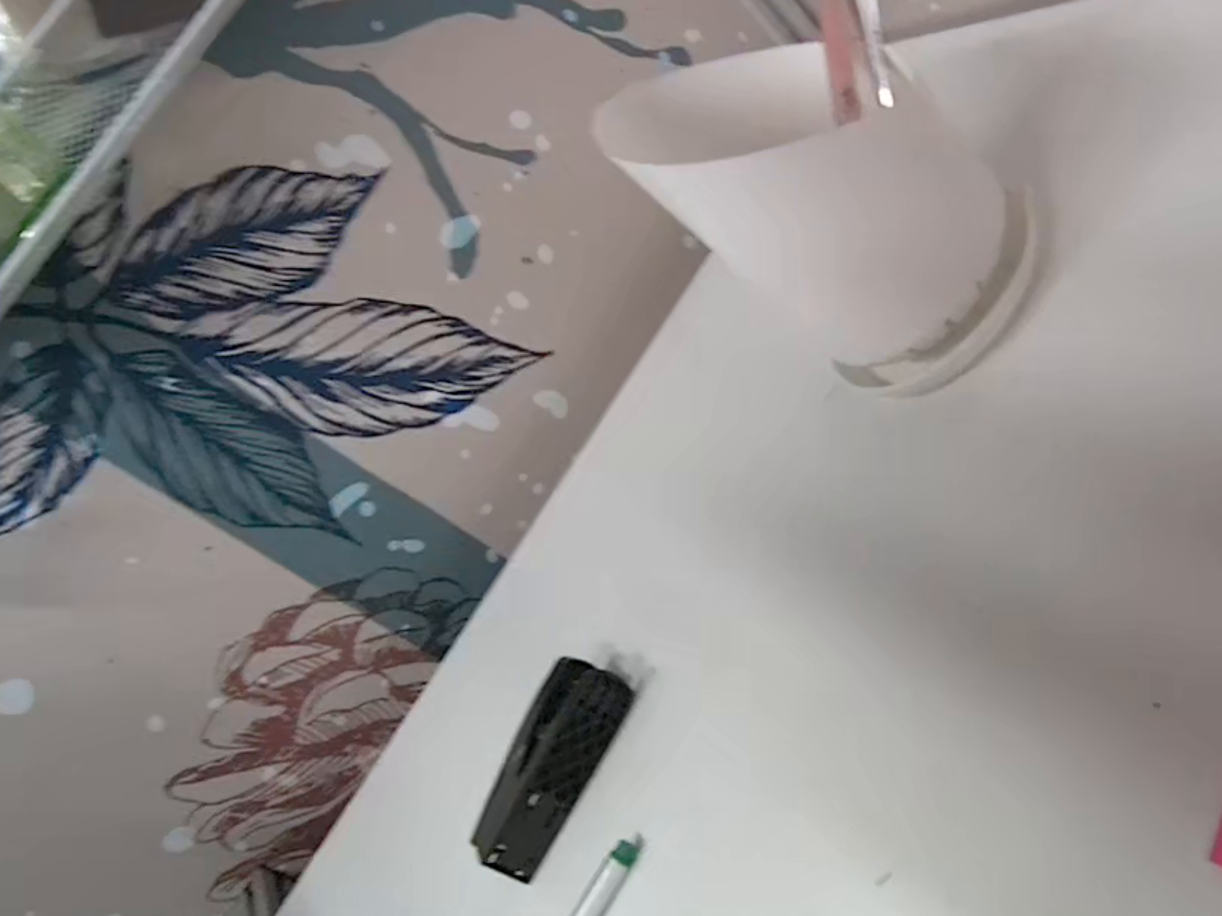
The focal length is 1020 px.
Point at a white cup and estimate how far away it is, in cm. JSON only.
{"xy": [865, 221], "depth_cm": 41.7}
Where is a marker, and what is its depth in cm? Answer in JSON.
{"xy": [623, 859], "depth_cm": 45.9}
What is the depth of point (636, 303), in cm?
81.6
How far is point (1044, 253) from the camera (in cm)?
48.0
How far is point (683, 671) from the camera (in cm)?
51.0
